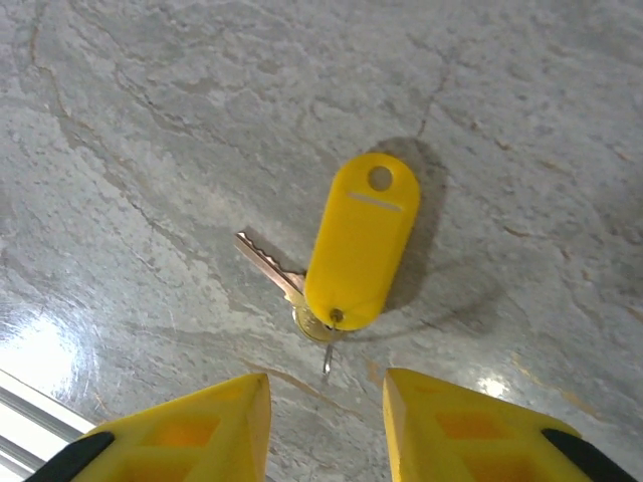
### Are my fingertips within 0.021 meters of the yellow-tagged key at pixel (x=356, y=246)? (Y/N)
N

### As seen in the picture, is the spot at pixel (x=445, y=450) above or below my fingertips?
below

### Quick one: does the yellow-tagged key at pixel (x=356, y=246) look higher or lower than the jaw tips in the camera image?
higher

